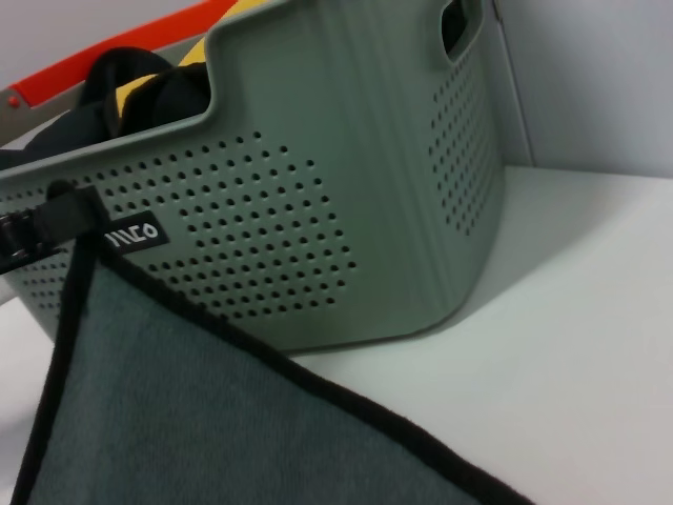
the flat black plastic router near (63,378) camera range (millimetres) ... not in view
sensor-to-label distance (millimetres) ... 362
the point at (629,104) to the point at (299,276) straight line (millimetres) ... 237
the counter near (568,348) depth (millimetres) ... 319
